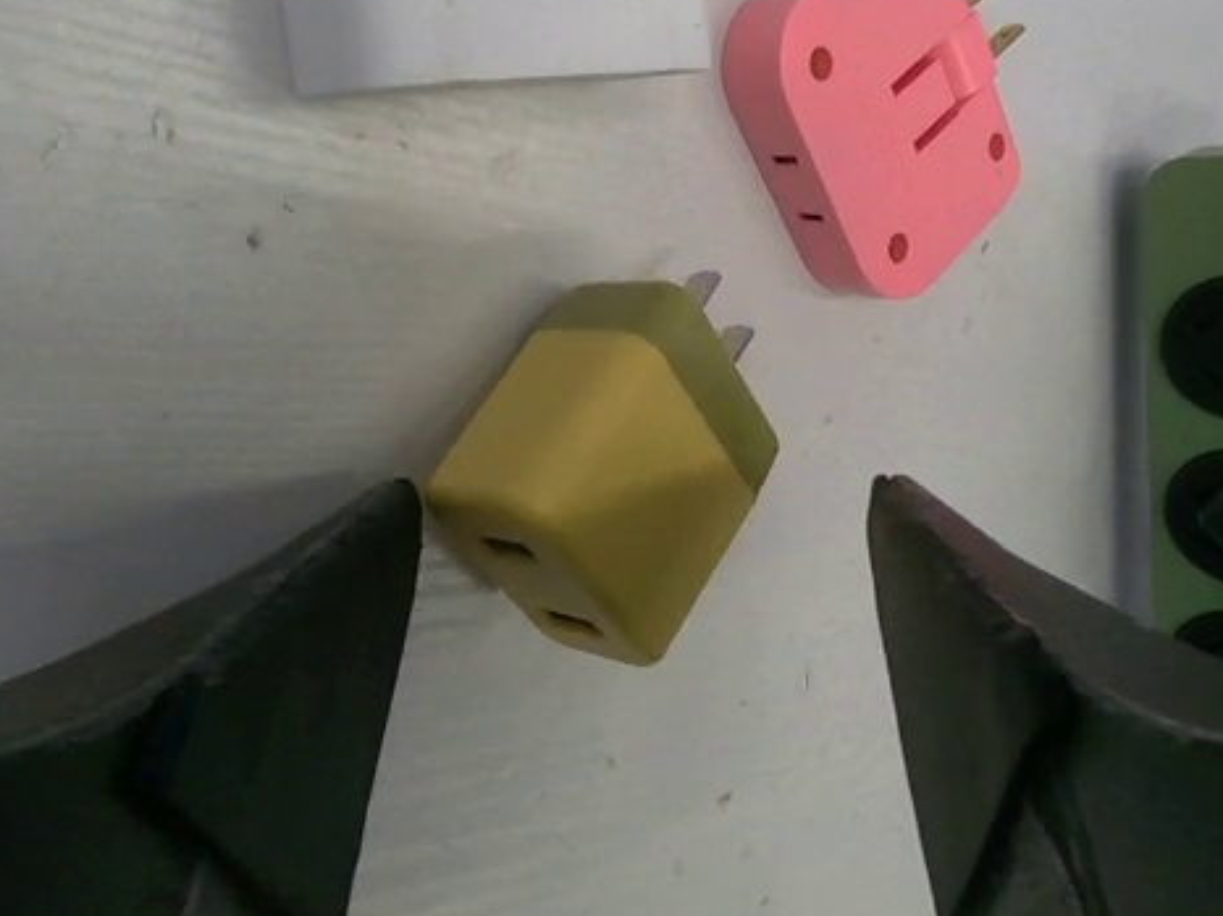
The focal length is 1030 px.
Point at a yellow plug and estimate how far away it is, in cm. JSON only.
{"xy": [597, 489], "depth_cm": 14.3}
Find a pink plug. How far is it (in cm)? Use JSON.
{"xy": [859, 61], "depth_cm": 18.4}
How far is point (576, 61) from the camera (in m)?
0.131
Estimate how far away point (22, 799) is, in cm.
5.8
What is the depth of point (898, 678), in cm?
12.9
